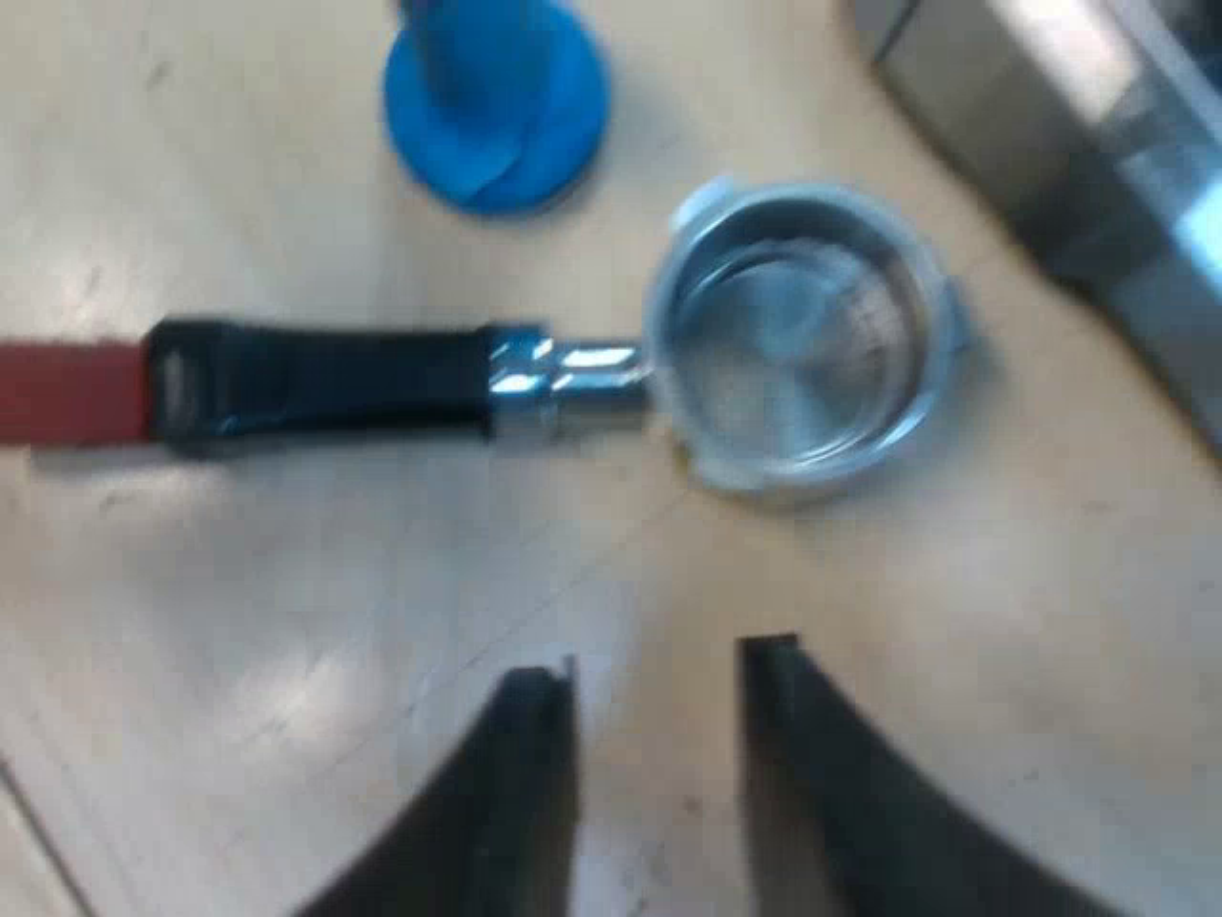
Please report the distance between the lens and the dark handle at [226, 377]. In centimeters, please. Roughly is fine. 23 cm
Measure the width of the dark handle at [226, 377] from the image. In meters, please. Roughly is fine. 0.02 m
